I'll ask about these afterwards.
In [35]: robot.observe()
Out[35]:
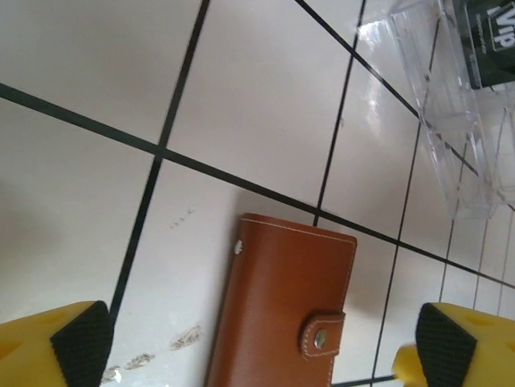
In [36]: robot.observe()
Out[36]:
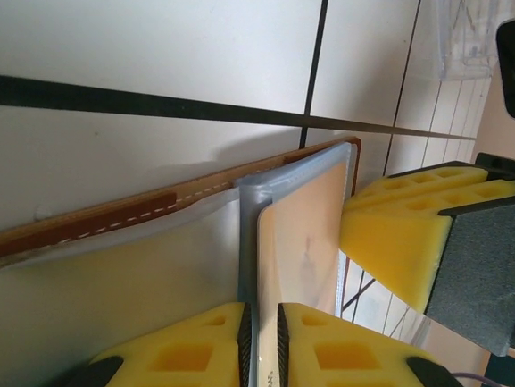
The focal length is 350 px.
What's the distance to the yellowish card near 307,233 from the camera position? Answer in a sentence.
The yellowish card near 307,233 has a depth from the camera of 0.116 metres.
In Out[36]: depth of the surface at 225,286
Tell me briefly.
The depth of the surface at 225,286 is 0.100 metres.
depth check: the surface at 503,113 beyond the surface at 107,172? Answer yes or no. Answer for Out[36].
Yes.
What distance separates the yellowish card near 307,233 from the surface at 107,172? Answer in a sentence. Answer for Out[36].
The distance separating the yellowish card near 307,233 and the surface at 107,172 is roughly 0.071 metres.
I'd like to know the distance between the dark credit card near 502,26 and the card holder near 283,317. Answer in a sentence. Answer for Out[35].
The segment joining the dark credit card near 502,26 and the card holder near 283,317 has a length of 0.247 metres.
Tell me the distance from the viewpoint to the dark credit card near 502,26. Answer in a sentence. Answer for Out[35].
The dark credit card near 502,26 has a depth from the camera of 0.241 metres.
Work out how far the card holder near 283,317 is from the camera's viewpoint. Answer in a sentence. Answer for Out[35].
Judging by eye, the card holder near 283,317 is 0.162 metres from the camera.
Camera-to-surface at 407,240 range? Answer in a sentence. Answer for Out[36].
Measured from the camera, the surface at 407,240 is 0.118 metres away.
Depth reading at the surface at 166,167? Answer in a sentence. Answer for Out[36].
The range from the camera to the surface at 166,167 is 0.073 metres.
